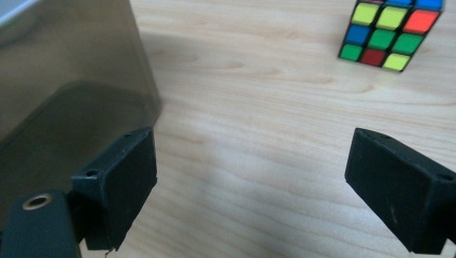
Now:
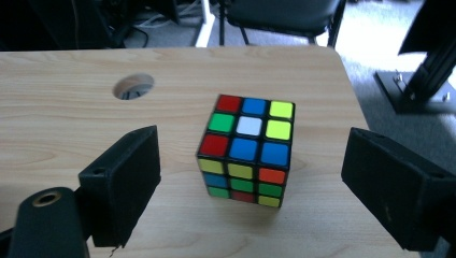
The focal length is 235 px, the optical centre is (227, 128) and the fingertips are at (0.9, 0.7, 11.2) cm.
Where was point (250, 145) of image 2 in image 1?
out of view
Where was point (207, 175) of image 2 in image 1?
[352, 29]
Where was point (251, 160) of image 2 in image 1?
[407, 4]
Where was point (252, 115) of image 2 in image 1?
out of view
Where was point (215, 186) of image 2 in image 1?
[352, 43]
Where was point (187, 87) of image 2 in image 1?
out of view
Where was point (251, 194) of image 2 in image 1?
[383, 52]
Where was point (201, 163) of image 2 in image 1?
[355, 12]
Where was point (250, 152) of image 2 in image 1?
out of view
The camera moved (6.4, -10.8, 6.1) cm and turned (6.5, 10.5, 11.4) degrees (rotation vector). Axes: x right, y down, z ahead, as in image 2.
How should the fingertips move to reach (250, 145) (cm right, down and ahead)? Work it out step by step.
In image 1: out of view, so can't triangulate
Depth by eye ≈ 14.2 cm
Right of the camera = (x - centre x) · depth / focal length = (250 - 227) · 14.2 / 235 = 1.4 cm
Down from the camera = (y - centre y) · depth / focal length = (145 - 128) · 14.2 / 235 = 1.0 cm
Offset = (right, down, depth) - fingertips = (1.4, 1.0, 14.2) - (0.9, 0.7, 11.2) = (0.5, 0.3, 3.0) cm
Between the fingers? no
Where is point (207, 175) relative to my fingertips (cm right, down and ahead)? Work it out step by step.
In image 1: (352, 29)
Lens distortion: small
Corrected for the turn = (352, 29) rotated by (-6.5, -10.5, -11.4) degrees = (281, 48)
Shift in y = 48 - 175 = -127 px
Pixels from centre = 48 - 128 = -80 px
Depth = (focal length · move down - pixels from centre · move ahead) / shift = (235 · (-10.8) - (-80) · 6.1) / (-127) = (-2538 - (-488)) / (-127) = -2050 / (-127) = 16.1 cm
Right of the camera = (x - centre x) · depth / focal length = (207 - 227) · 16.1 / 235 = -1.4 cm
Down from the camera = (y - centre y) · depth / focal length = (175 - 128) · 16.1 / 235 = 3.2 cm
Offset = (right, down, depth) - fingertips = (-1.4, 3.2, 16.1) - (0.9, 0.7, 11.2) = (-2.3, 2.5, 4.9) cm
Between the fingers? no
